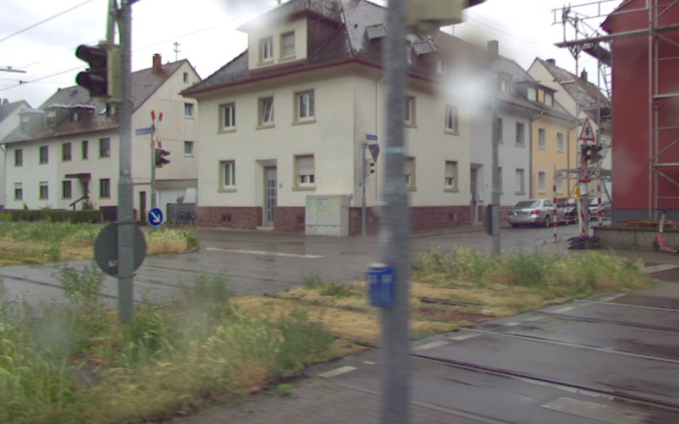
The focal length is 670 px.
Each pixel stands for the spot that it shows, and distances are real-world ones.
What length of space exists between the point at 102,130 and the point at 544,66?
3454 cm

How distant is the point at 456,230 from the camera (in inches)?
1287

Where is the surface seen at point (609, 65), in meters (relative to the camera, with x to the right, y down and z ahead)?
(10.14, -5.36, 24.51)

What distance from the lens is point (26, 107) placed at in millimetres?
68414

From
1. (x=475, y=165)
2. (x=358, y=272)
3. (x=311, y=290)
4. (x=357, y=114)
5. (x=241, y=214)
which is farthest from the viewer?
(x=475, y=165)

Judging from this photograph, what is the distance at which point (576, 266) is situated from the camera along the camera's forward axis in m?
11.2

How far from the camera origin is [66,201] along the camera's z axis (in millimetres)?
51705

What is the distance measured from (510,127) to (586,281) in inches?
1147

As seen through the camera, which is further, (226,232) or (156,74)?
(156,74)

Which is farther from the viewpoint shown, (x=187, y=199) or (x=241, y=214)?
(x=187, y=199)

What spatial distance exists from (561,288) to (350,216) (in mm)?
16529

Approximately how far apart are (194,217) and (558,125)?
24.8 metres

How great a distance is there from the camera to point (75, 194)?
50.3 m

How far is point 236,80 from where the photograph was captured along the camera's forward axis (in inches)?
1241

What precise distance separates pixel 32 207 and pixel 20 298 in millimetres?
49216

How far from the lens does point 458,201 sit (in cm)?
3355

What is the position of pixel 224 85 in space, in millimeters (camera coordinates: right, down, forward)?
(-5316, -5719, 31131)

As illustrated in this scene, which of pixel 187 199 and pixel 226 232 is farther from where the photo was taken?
pixel 187 199

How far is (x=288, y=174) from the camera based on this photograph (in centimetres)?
2937

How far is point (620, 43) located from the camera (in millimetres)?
20909

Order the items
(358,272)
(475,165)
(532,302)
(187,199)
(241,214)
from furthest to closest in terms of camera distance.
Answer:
(187,199) > (475,165) > (241,214) > (358,272) > (532,302)

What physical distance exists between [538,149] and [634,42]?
21271 millimetres

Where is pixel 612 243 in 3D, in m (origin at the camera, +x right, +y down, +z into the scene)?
(8.04, 0.90, 19.33)
